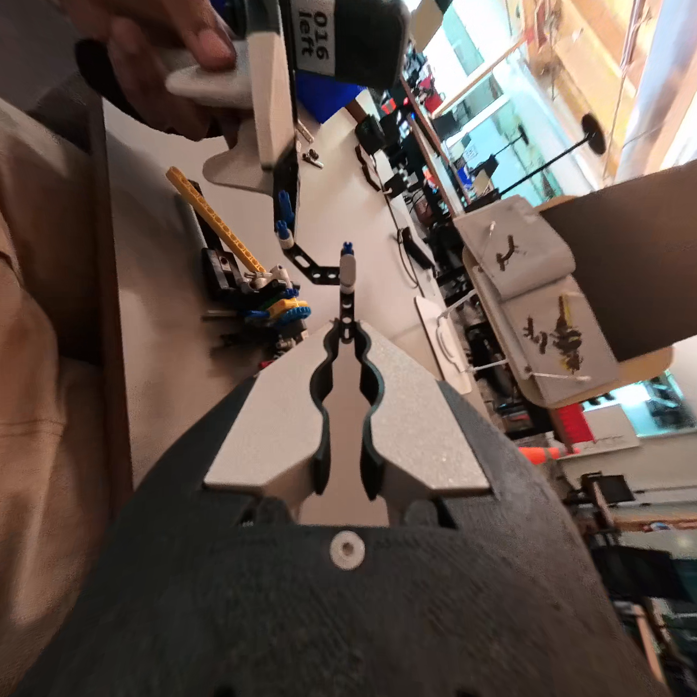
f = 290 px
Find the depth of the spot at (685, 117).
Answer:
around 118.2 inches
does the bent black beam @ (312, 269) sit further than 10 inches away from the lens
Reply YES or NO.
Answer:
NO
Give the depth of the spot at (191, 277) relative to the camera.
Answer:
around 8.6 inches
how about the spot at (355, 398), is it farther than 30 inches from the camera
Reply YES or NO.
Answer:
NO
